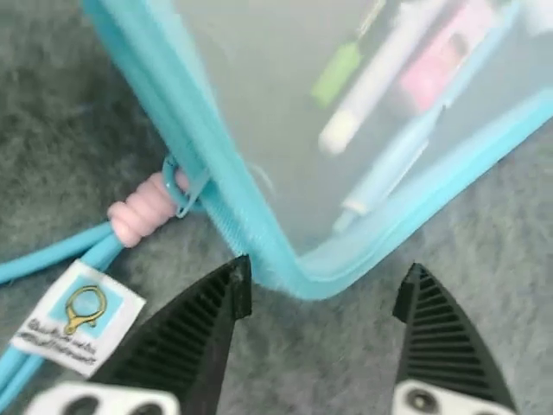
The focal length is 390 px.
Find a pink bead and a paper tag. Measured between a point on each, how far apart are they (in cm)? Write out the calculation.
Pink bead: pixel (139, 212), depth ≈ 13.8 cm
Paper tag: pixel (76, 316), depth ≈ 13.2 cm
Difference across the image ≈ 4.0 cm
Depth difference = 13.8 − 13.2 = 0.6 cm
Distance = √(difference across the image² + depth difference²) = √(4.0² + 0.6²) = 4.0 cm
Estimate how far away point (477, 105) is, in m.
0.197
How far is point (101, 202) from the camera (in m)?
0.138
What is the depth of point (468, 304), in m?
0.192
